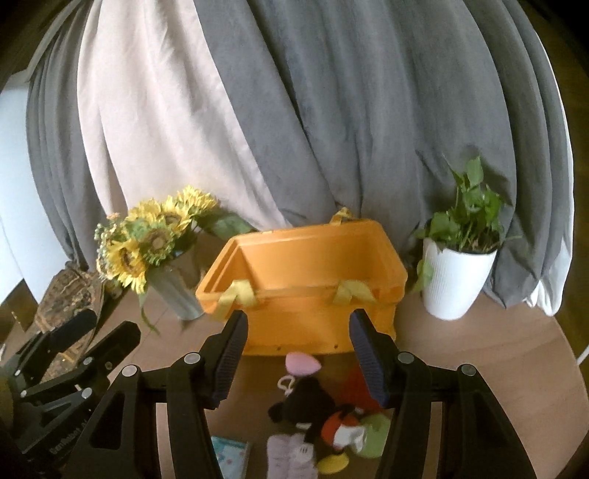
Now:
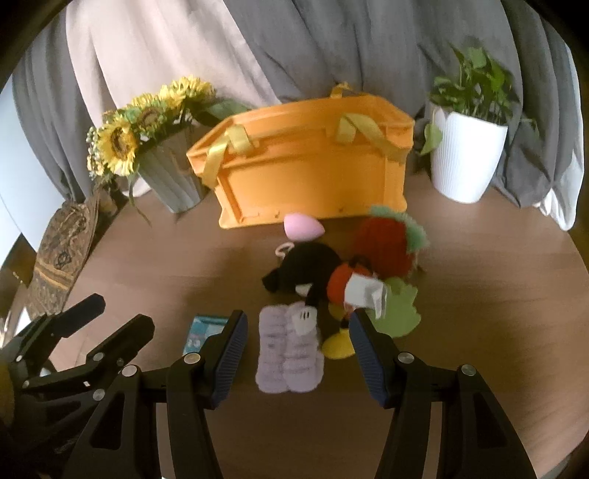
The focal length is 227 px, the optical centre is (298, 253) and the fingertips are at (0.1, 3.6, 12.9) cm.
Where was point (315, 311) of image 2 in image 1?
[312, 446]
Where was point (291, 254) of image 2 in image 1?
[292, 394]
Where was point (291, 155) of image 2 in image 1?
[293, 310]
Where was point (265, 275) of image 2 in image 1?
[270, 407]
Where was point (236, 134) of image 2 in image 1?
[243, 289]
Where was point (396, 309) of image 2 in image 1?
[374, 443]
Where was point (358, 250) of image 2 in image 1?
[348, 396]
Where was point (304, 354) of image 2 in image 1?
[302, 474]
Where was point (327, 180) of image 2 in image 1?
[324, 326]
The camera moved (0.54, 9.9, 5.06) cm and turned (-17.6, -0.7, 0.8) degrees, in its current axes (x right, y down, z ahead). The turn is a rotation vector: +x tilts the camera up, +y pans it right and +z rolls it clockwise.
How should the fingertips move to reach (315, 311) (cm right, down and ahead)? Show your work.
Same point in image 1: (312, 446)
Lens distortion: too large to triangulate
Depth by eye ≈ 18.3 cm
Right of the camera ≈ 1.5 cm
Down from the camera ≈ 4.8 cm
From the fingertips = (right, down, depth) − fingertips = (1.5, 4.8, 18.3) − (0.1, 3.6, 12.9) = (1.4, 1.2, 5.4) cm
Between the fingers? no
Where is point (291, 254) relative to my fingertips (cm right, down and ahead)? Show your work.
Same point in image 1: (292, 394)
Lens distortion: too large to triangulate
Depth by eye ≈ 23.8 cm
Right of the camera = (x − centre x) × depth / focal length = (291 − 298) × 23.8 / 227 = -0.7 cm
Down from the camera = (y − centre y) × depth / focal length = (254 − 253) × 23.8 / 227 = 0.1 cm
From the fingertips = (right, down, depth) − fingertips = (-0.7, 0.1, 23.8) − (0.1, 3.6, 12.9) = (-0.8, -3.5, 10.9) cm
Between the fingers? no
